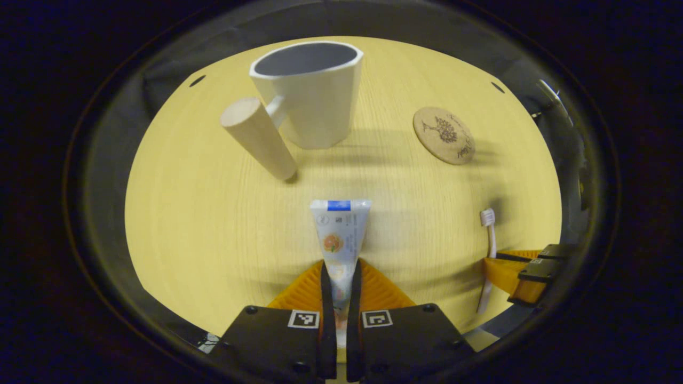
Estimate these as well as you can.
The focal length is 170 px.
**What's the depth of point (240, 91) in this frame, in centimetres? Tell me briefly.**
The estimated depth of point (240, 91) from the camera is 21.6 cm.

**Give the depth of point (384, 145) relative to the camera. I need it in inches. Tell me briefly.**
From the viewpoint of this photo, point (384, 145) is 7.0 in away.

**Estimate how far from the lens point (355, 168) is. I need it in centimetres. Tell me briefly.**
The camera is separated from point (355, 168) by 17.2 cm.

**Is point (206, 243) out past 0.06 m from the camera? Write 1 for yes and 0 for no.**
1

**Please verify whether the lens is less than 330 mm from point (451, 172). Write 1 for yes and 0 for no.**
1

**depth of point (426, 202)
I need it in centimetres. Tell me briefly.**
Looking through the camera, point (426, 202) is about 16.4 cm away.

